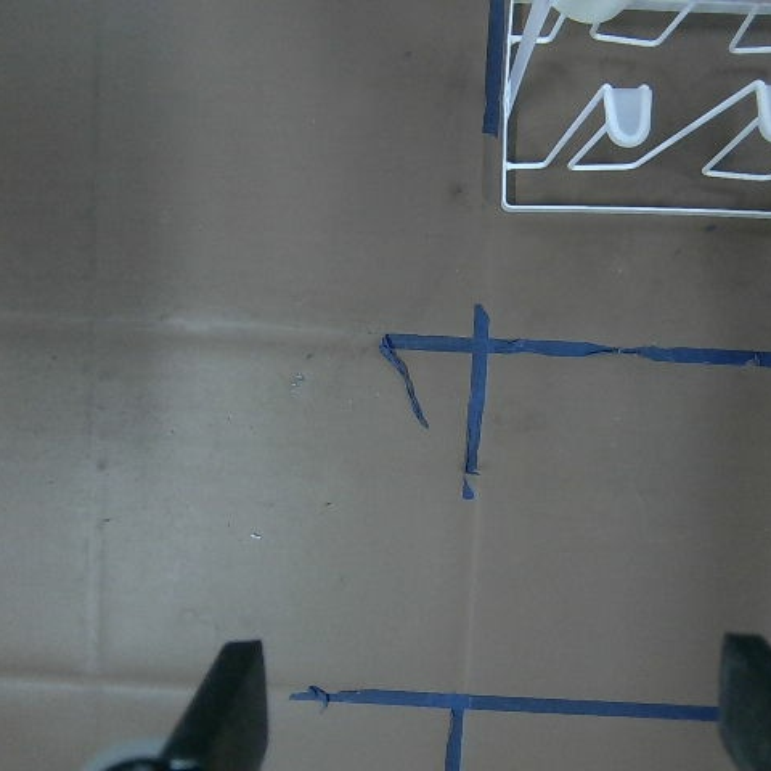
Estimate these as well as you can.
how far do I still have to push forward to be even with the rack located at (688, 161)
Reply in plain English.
0.337 m along the approach axis.
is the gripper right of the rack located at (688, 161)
nope
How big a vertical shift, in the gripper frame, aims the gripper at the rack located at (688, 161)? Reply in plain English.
0.165 m up in the tool frame.
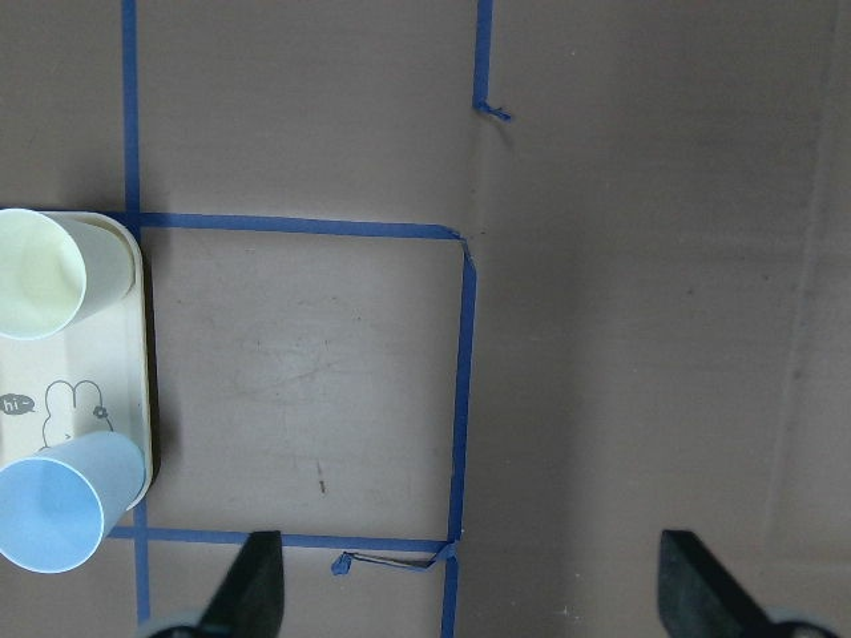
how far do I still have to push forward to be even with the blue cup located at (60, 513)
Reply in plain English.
0.259 m along the approach axis.
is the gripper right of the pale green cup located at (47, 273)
yep
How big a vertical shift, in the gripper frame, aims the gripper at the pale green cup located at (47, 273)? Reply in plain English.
0.060 m up in the tool frame.
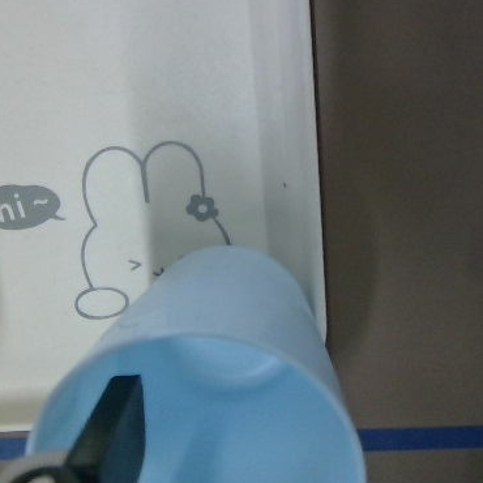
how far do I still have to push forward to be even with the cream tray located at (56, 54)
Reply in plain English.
0.048 m along the approach axis.
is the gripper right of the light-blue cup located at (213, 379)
yep
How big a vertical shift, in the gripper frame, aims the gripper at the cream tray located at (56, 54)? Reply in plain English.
0.091 m up in the tool frame.
